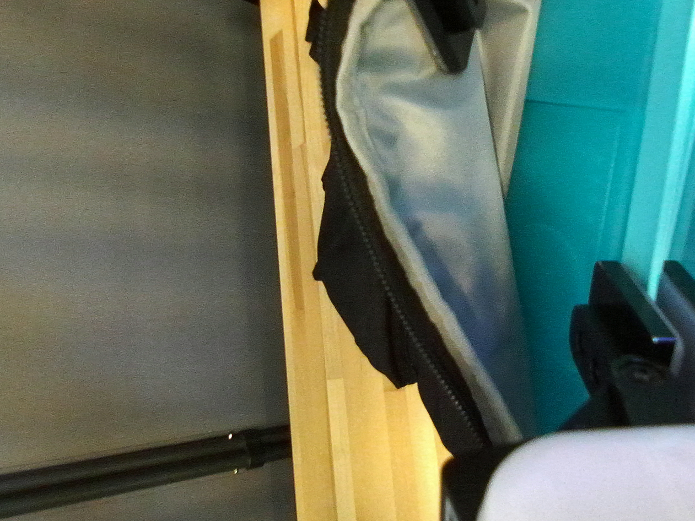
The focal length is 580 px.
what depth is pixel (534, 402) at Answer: 0.199 m
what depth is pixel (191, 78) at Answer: 0.824 m
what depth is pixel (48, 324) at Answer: 0.679 m
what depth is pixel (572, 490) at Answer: 0.070 m
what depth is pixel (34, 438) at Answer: 0.651 m
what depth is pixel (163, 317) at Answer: 0.746 m
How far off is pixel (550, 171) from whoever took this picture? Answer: 0.189 m
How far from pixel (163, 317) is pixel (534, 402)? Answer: 0.618 m
